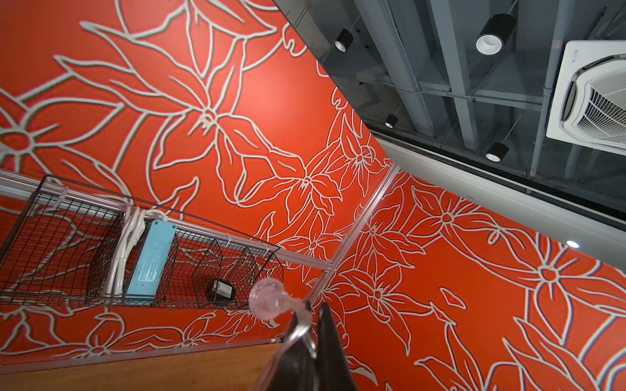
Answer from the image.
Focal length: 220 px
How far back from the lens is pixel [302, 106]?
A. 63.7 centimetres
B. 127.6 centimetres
A

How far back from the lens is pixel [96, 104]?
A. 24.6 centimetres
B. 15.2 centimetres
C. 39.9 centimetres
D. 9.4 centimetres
C

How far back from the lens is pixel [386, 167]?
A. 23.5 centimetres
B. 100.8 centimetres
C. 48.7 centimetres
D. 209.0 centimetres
B

